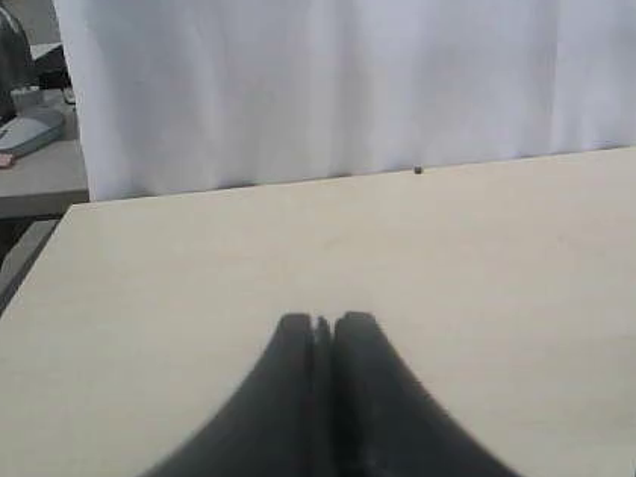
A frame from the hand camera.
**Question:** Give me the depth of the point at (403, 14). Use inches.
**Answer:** 24.2 in or so.

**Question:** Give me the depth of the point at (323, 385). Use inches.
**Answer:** 3.7 in or so.

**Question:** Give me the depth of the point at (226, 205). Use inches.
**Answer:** 26.3 in or so.

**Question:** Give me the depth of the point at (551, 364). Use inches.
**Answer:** 17.2 in or so.

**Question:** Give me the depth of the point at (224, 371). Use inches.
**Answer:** 18.2 in or so.

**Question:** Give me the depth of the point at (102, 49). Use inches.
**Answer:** 24.5 in or so.

